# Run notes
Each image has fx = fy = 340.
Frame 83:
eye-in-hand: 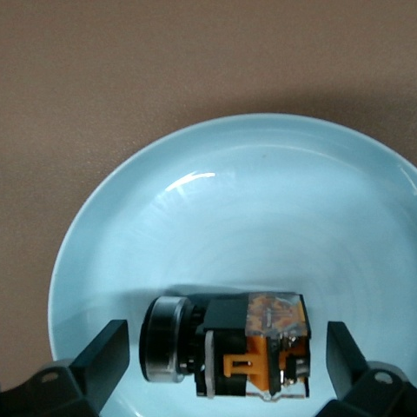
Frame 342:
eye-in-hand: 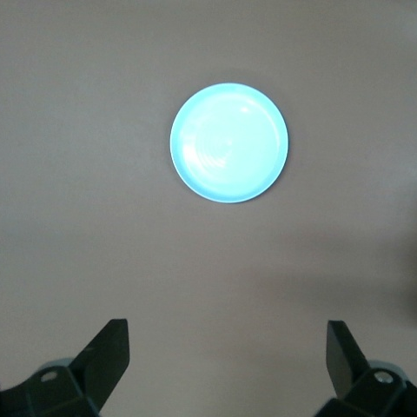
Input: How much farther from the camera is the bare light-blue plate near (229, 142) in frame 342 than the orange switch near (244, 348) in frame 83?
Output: 41.4 cm.
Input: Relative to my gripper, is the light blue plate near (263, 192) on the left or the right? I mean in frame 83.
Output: Right.
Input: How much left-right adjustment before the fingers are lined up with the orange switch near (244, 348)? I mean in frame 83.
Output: 0.9 cm to the right.
